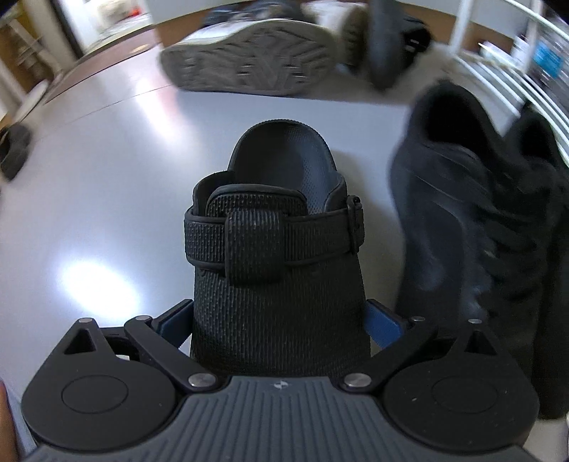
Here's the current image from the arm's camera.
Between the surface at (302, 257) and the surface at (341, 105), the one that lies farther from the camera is the surface at (341, 105).
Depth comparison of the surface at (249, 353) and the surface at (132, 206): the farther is the surface at (132, 206).
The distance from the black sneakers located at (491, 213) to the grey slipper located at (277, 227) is eleven centimetres.
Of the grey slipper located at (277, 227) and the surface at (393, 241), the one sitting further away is the surface at (393, 241).
